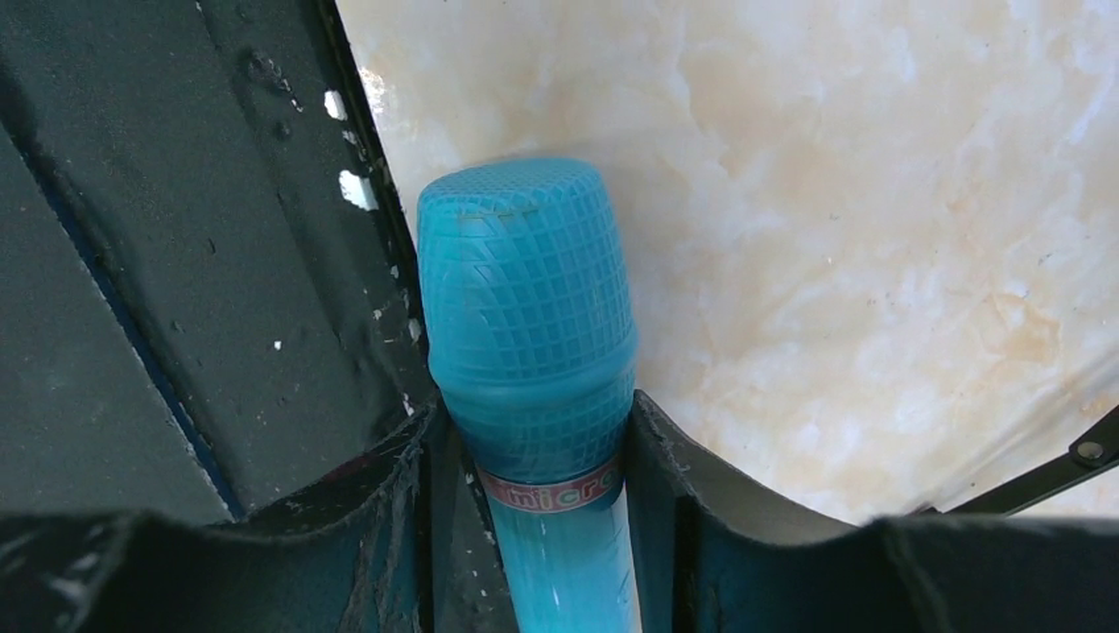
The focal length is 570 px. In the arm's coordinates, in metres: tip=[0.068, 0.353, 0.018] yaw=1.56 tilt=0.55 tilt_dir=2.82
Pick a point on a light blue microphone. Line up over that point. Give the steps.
Light blue microphone: pixel (523, 269)
Going straight down, the gripper lands at: (544, 399)
Gap right in the image ≈ -0.009 m
Gap up in the image ≈ 0.043 m
Image right, in the arm's axes = (cos(yaw), sin(yaw)) = (cos(1.56), sin(1.56)) = (0.011, 1.000)
Image up, in the arm's axes = (-sin(yaw), cos(yaw)) = (-1.000, 0.011)
Move = gap right * image right + gap up * image up = -0.009 * (0.011, 1.000) + 0.043 * (-1.000, 0.011) = (-0.043, -0.009) m
Target = tip + move = (0.068, 0.353) + (-0.043, -0.009) = (0.025, 0.344) m
Distance to move = sqrt((-0.043)^2 + (-0.009)^2) = 0.044 m
Lined up to begin with (within 0.02 m)? 0.044 >= 0.02, so no
